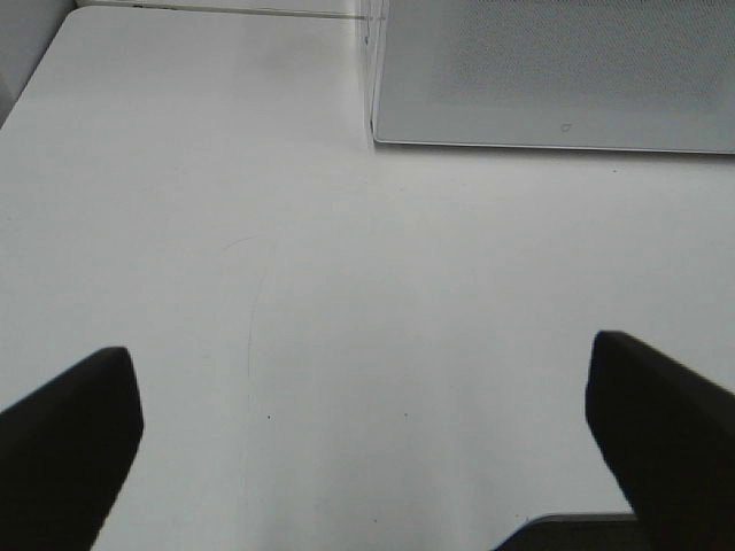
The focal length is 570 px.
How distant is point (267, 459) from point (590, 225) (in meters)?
0.341

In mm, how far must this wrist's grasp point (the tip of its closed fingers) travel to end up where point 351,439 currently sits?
269

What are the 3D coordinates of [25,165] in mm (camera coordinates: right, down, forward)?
(-307, -76, 518)

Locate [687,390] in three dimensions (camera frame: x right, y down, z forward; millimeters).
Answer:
(52, 23, 93)

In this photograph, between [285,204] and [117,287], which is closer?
[117,287]

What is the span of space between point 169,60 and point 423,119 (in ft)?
1.011

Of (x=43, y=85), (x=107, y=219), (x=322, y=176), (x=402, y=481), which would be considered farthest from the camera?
(x=43, y=85)

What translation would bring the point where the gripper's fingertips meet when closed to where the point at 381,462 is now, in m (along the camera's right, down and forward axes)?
(0.011, 0.104, 0.245)

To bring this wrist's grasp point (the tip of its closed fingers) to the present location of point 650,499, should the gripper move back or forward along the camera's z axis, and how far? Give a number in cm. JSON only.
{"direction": "back", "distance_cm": 2.0}

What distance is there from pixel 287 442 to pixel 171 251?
0.189 m

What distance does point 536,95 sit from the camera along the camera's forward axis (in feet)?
1.663

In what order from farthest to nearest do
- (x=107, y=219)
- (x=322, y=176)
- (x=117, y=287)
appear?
(x=322, y=176)
(x=107, y=219)
(x=117, y=287)

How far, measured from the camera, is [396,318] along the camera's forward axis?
0.436 metres

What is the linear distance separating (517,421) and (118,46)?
0.578m

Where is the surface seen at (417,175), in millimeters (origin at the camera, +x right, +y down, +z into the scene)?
(50, -72, 540)

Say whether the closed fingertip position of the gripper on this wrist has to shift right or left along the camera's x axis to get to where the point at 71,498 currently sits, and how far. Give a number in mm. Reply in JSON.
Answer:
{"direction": "left", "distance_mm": 49}

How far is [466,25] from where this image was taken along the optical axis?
0.449 metres

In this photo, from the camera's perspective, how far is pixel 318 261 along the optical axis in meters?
0.467

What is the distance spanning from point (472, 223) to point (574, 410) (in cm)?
18.0

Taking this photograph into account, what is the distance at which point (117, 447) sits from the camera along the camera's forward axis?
0.111 metres

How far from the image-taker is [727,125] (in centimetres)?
53.9

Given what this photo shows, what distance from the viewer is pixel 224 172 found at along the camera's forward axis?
1.730ft

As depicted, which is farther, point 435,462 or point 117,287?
point 117,287

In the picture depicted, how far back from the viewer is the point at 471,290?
0.456m

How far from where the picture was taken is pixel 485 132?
1.764 feet

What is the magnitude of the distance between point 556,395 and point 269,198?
28.8cm

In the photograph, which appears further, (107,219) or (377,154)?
(377,154)
